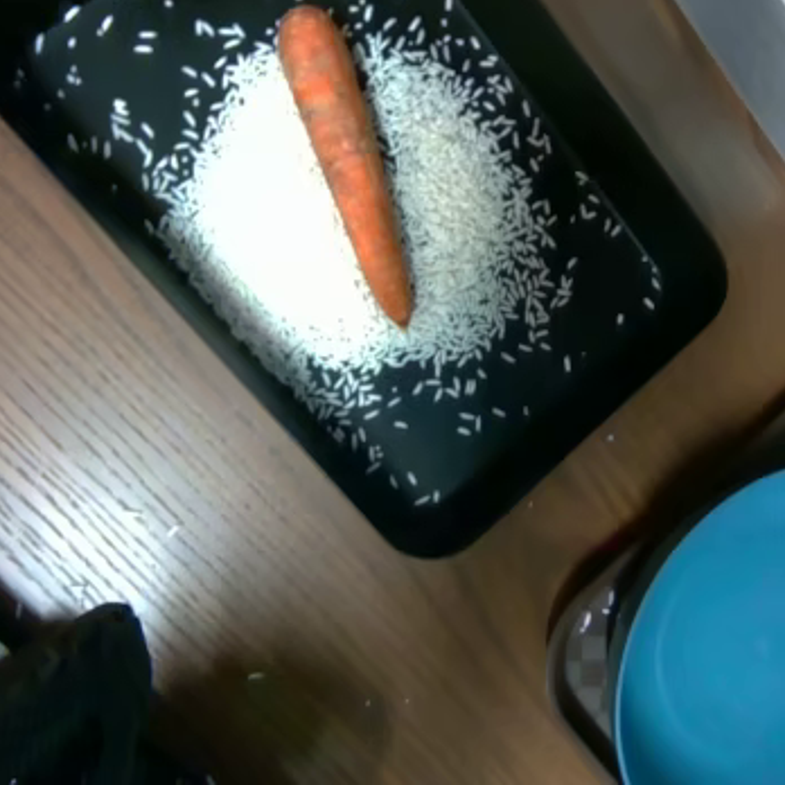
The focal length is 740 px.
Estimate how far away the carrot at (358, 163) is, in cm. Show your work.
Physical span ≈ 2.3 cm
Opposite edges: (325, 175), (379, 157)
Apparent span = √((379 − 325)² + (175 − 157)²) = 57 px
Depth = focal length × physical span / apparent span = 740 × 2.3 / 57 = 29.9 cm
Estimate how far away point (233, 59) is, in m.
0.294
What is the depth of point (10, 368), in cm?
28.4
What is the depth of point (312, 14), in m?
0.279
